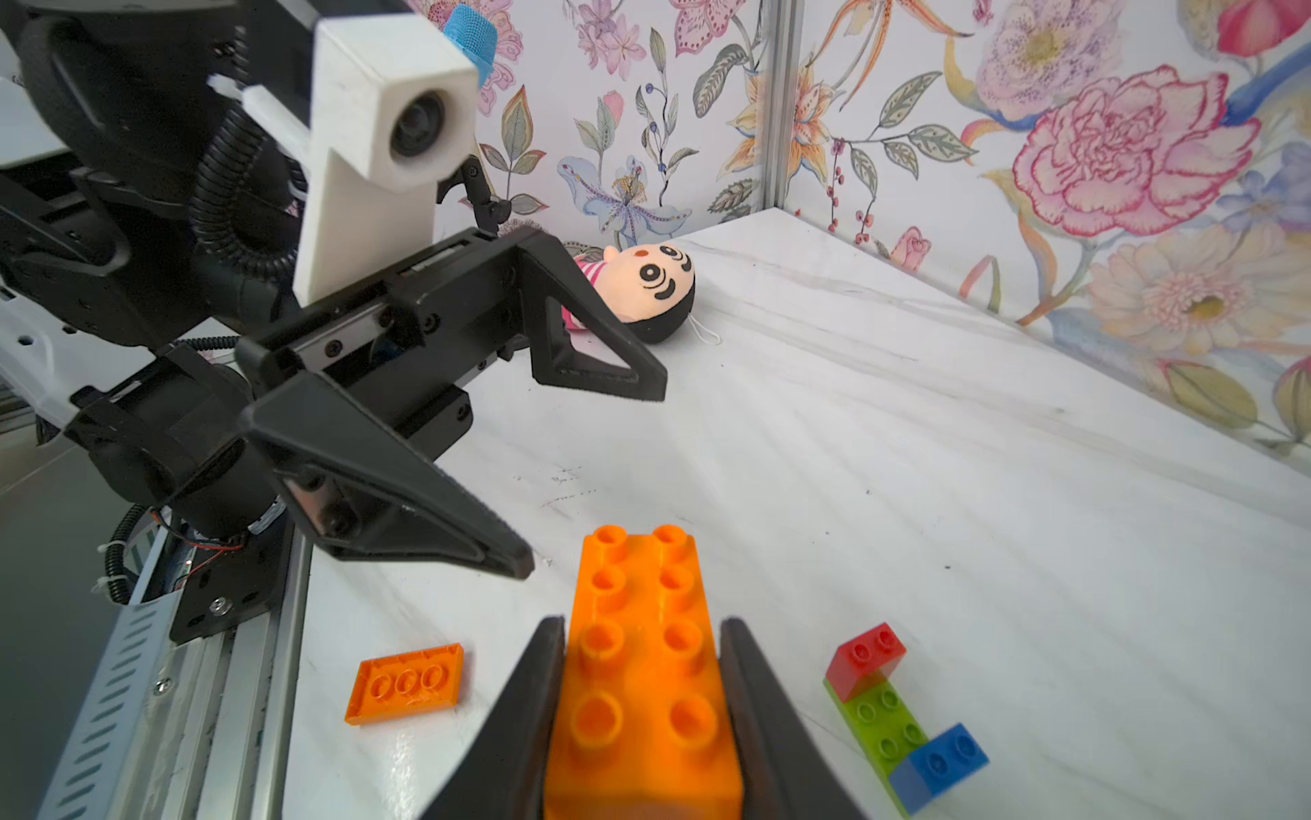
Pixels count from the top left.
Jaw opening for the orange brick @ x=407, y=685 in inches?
1.4
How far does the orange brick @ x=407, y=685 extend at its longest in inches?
2.7
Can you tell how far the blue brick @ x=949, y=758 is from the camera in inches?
8.0
